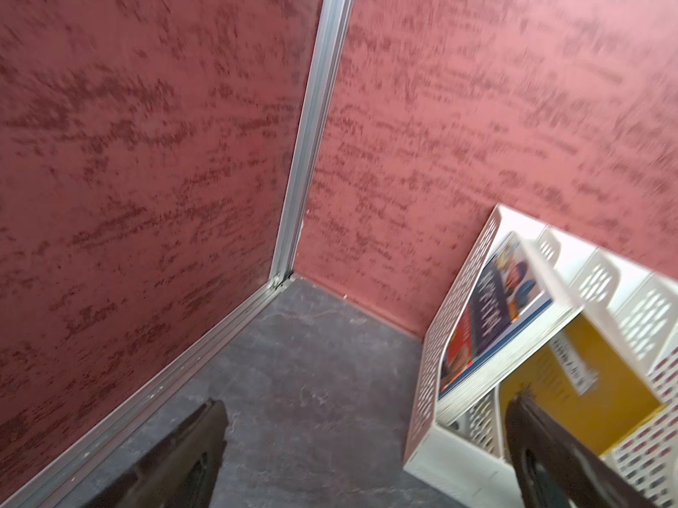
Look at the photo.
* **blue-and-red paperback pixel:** (493, 313)
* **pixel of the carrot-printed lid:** Can't see any carrot-printed lid.
